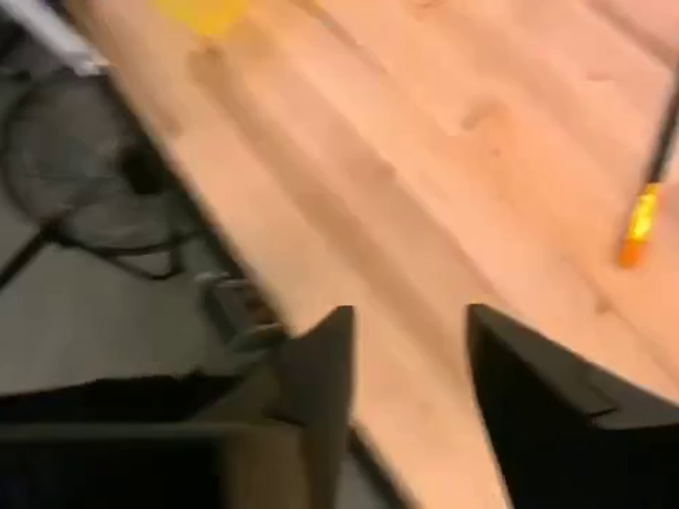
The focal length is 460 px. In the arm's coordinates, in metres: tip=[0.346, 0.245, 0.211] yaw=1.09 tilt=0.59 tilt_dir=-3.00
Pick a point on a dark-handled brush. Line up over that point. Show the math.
Dark-handled brush: at (635, 241)
Where the gripper would land: (510, 314)
Offset right in the image: about 0.077 m
Offset up in the image: about 0.046 m
Image right, in the arm's axes = (cos(yaw), sin(yaw)) = (cos(1.09), sin(1.09)) = (0.462, 0.887)
Image up, in the arm's axes = (-sin(yaw), cos(yaw)) = (-0.887, 0.462)
Move = offset right * image right + offset up * image up = 0.077 * (0.462, 0.887) + 0.046 * (-0.887, 0.462) = (-0.005, 0.090) m
Target = tip + move = (0.346, 0.245) + (-0.005, 0.090) = (0.341, 0.335) m
Distance to move = sqrt((-0.005)^2 + 0.090^2) = 0.090 m
Lined up already (within 0.02 m)? 0.090 >= 0.02, so no
